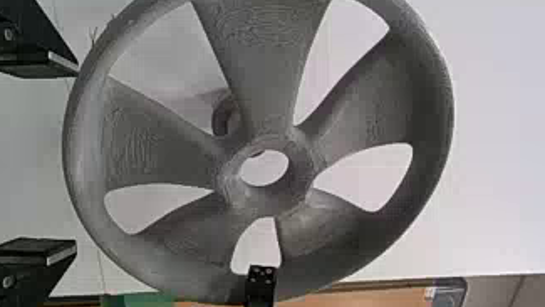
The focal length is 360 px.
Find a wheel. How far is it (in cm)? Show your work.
Pixel: (262, 46)
Edges: (64, 128), (451, 128)
Size in pixels = 451 - 64 = 387 px
Actual size ≈ 27.3 cm
Distance from the camera = focal length × actual size / size in pixels = 360 × 27.3 / 387 = 25.4 cm
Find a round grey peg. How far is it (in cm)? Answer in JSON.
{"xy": [223, 114], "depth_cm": 35.4}
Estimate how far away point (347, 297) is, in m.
1.40
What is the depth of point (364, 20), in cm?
40.0
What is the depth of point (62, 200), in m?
0.47
